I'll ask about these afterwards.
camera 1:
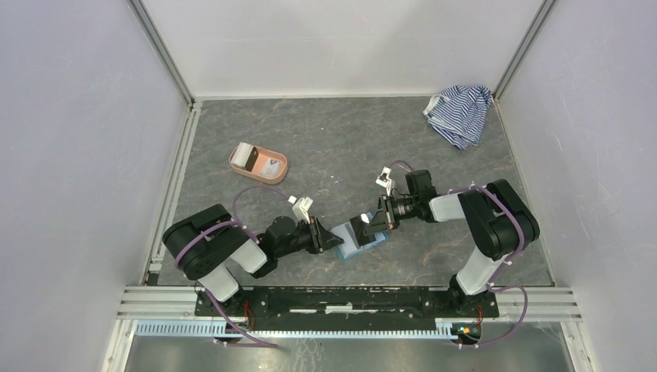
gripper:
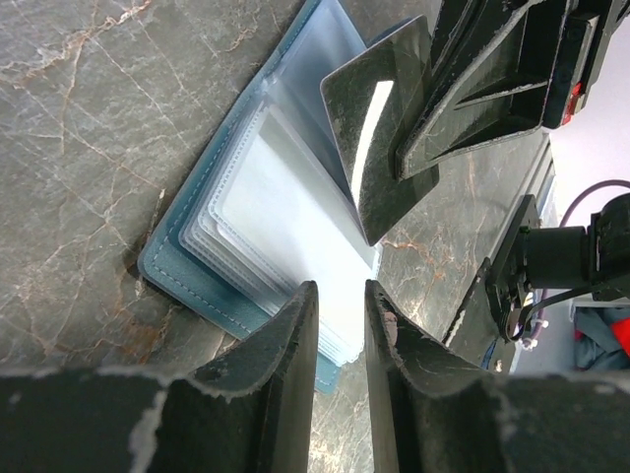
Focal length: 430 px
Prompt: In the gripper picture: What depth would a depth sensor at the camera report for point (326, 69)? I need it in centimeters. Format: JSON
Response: {"value_cm": 18.3}

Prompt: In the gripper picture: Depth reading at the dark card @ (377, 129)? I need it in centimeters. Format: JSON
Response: {"value_cm": 16.5}

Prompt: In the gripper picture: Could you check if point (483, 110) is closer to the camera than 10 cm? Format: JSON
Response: {"value": false}

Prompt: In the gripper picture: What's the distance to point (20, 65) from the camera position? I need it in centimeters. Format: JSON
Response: {"value_cm": 10.6}

